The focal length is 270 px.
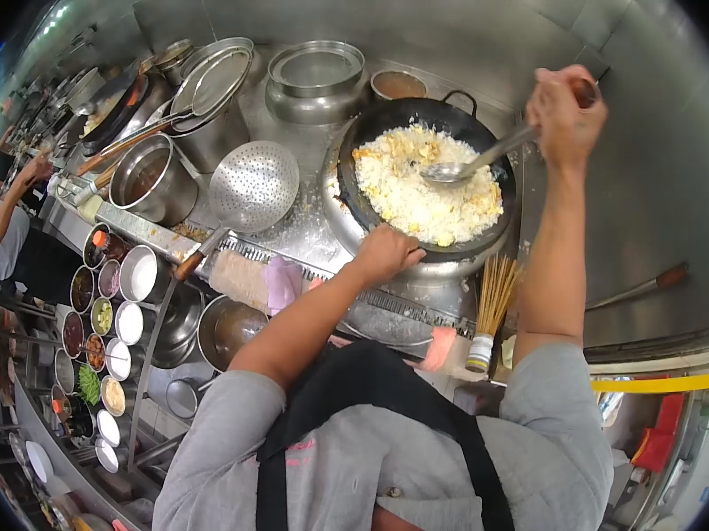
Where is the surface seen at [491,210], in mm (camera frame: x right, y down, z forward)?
(328, -134, 588)

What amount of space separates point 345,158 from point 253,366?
481 mm

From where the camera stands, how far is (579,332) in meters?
0.25

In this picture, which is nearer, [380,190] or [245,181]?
[380,190]

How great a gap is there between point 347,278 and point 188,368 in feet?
3.54

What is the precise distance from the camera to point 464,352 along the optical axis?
1.909 feet

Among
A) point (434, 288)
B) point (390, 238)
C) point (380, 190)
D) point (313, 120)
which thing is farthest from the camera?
point (313, 120)

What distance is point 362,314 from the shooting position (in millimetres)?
593

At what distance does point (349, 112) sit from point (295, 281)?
60.5 centimetres

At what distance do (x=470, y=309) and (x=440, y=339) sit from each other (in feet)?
0.47

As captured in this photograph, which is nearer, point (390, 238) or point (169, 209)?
point (390, 238)

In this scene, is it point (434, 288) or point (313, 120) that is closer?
point (434, 288)

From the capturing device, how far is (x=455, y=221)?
0.60 metres

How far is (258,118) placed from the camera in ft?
2.65

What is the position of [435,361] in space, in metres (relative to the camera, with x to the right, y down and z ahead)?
(0.184, 0.216, 0.570)

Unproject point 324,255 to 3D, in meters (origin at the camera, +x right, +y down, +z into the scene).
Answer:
(-0.075, -0.026, 0.690)

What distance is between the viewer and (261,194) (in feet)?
2.30

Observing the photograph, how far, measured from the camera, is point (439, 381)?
4.129ft

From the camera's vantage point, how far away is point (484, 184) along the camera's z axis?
603 mm

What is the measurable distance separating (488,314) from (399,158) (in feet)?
1.45

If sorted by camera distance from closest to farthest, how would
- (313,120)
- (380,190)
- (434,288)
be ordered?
(380,190), (434,288), (313,120)

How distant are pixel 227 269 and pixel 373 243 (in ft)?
1.20

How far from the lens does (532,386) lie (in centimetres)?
21.9
